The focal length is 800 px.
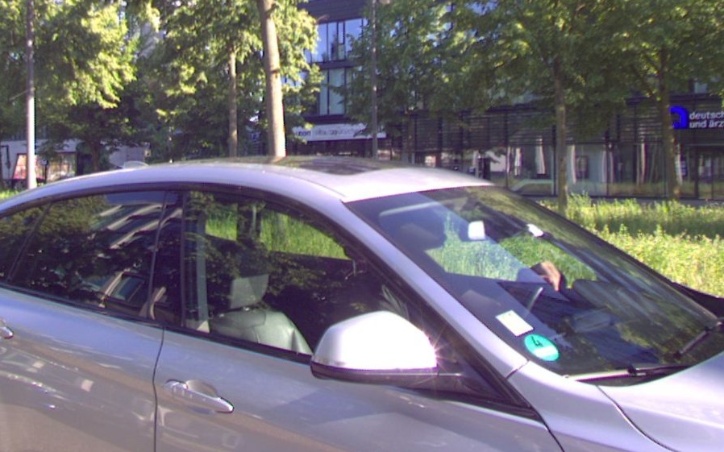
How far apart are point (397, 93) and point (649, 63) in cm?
942

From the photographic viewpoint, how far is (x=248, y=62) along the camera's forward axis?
26963mm

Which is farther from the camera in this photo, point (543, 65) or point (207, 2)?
point (207, 2)

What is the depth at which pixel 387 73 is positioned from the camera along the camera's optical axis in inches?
1297

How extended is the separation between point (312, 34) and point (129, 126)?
20985 mm

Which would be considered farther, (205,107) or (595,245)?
(205,107)

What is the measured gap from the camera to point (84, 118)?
42.6m

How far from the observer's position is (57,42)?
1072 inches

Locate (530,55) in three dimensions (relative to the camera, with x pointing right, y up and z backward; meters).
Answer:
(3.71, 3.77, -18.98)

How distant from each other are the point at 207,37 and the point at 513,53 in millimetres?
9867

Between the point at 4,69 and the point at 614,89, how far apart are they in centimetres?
2202

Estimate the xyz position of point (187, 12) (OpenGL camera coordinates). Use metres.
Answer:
(-5.41, 6.46, -24.23)

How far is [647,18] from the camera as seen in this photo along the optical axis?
18.7 m

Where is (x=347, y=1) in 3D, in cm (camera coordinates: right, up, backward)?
(-94, 1379, -5065)

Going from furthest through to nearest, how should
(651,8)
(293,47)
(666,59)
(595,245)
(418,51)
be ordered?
(418,51) → (666,59) → (293,47) → (651,8) → (595,245)

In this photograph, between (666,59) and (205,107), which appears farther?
(205,107)

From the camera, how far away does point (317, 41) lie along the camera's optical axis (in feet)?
89.7

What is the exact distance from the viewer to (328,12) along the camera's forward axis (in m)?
51.7

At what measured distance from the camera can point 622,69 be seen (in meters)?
30.2

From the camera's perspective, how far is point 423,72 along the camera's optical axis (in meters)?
32.9

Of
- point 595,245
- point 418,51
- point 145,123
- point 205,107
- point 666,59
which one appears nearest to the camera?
point 595,245

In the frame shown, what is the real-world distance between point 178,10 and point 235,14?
1849 millimetres

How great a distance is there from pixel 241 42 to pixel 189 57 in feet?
8.24
